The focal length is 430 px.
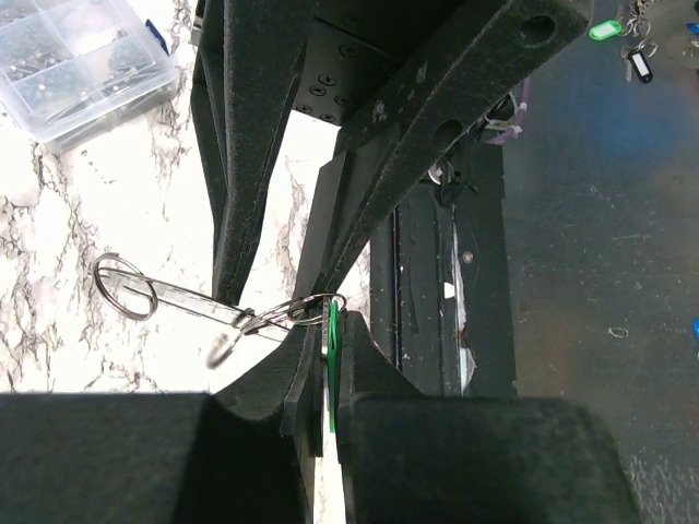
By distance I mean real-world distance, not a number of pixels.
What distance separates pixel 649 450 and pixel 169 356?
1.657 ft

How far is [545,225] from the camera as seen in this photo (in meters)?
0.487

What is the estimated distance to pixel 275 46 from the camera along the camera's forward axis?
0.094 metres

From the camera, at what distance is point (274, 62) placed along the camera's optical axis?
9.7 cm

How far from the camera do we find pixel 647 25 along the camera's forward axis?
23.04 inches

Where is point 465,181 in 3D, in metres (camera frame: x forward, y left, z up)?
(0.472, -0.124, 0.094)

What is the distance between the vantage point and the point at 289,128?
0.443 m

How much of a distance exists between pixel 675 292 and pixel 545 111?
0.269 meters

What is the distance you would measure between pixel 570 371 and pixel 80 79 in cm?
56.0

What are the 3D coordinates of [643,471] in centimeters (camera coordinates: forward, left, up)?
(45.4, -31.2, -21.9)

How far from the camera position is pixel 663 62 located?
1.906 feet

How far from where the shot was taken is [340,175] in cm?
14.6

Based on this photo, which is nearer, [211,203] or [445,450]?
[445,450]

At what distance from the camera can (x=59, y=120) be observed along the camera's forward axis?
0.363 metres

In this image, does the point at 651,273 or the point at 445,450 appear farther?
the point at 651,273

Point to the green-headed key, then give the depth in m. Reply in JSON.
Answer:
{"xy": [331, 337], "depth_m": 0.121}

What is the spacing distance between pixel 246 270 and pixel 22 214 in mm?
353

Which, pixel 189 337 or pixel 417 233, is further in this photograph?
pixel 417 233
